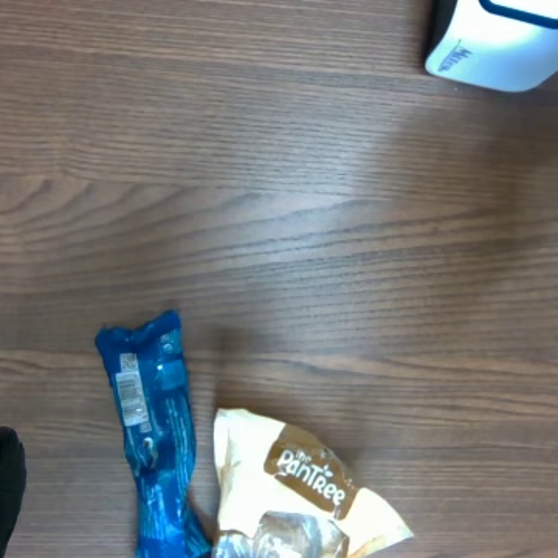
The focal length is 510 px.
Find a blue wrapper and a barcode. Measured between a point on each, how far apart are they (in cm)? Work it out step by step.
Blue wrapper: at (140, 351), depth: about 34.7 cm
Barcode: at (129, 378), depth: about 34.2 cm
Gap across the image: about 1.9 cm
Depth gap = 34.7 - 34.2 = 0.5 cm
Straight-line distance = sqrt(gap across the image^2 + depth gap^2) = sqrt(1.9^2 + 0.5^2) = 2.0 cm
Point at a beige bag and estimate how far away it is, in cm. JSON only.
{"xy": [298, 510], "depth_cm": 34.6}
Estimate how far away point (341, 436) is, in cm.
39.5
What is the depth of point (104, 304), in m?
0.36
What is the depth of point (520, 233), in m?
0.40
